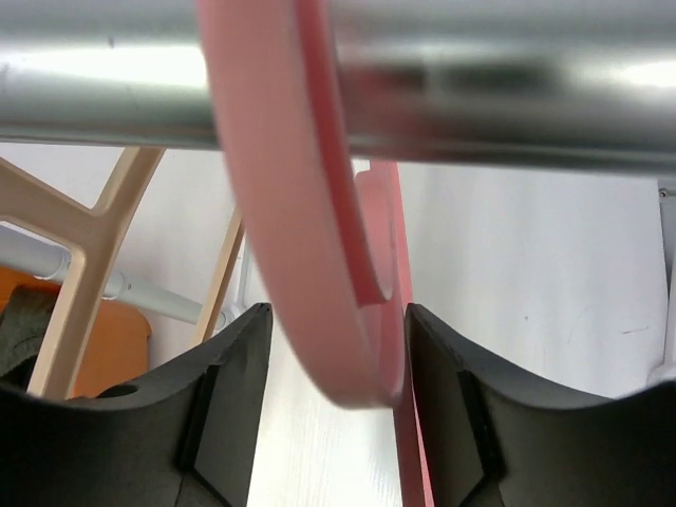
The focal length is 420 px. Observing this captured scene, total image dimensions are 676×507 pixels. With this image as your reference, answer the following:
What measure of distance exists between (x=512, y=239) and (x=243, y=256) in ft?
1.155

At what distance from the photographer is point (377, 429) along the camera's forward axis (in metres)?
0.483

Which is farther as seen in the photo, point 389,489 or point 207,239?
point 207,239

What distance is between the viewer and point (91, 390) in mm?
398

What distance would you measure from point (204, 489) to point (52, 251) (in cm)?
21.8

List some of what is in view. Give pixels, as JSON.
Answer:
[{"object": "pink hook", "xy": [306, 243]}]

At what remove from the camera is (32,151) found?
2.209ft

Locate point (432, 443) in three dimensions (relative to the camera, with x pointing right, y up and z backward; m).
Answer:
(0.024, -0.050, -0.110)

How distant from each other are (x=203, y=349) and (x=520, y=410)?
0.241ft

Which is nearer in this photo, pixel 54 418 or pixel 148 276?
pixel 54 418

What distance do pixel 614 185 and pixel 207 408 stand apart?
59.8 centimetres

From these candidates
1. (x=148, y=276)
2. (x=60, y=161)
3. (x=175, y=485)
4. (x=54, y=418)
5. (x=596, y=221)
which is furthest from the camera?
(x=60, y=161)

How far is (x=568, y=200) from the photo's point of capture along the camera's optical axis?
53.0 centimetres

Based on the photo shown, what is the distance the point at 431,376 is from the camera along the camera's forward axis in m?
0.111

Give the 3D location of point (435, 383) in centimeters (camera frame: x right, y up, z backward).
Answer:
(2.4, -3.3, -10.7)

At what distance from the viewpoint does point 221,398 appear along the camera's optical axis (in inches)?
3.42

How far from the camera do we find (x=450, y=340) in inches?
4.12

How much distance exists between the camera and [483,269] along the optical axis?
0.519 metres
